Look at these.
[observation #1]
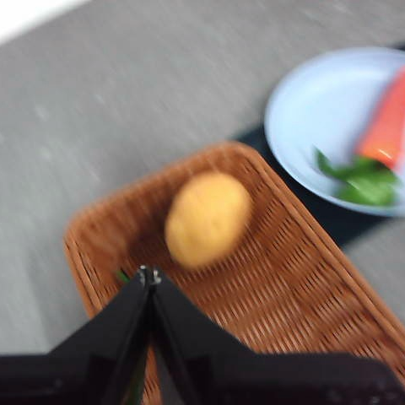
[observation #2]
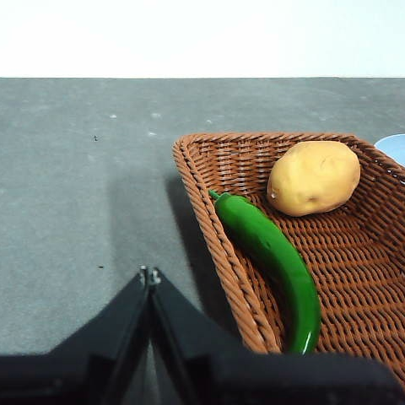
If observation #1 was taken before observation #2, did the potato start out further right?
no

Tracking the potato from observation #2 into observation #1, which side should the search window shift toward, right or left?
left

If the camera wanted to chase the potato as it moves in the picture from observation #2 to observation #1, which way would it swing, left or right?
left

